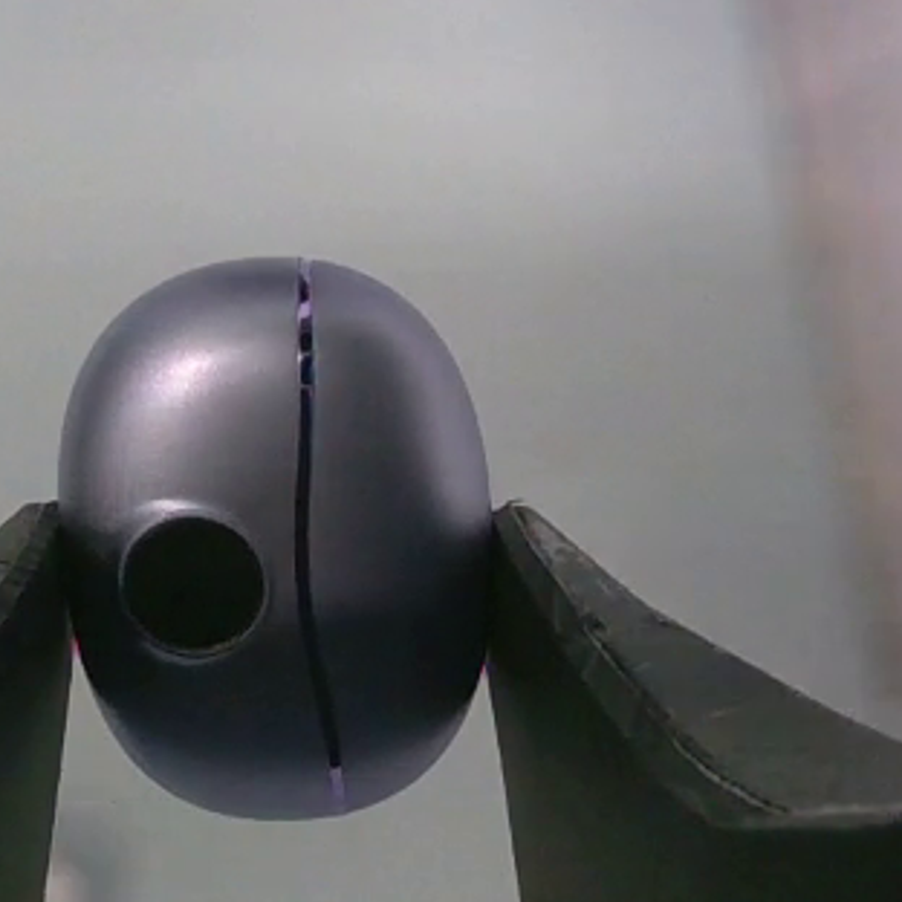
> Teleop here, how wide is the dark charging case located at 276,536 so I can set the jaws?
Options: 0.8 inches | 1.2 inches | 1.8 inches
1.8 inches
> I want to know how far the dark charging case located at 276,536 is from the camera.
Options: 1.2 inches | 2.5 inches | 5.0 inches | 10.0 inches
5.0 inches
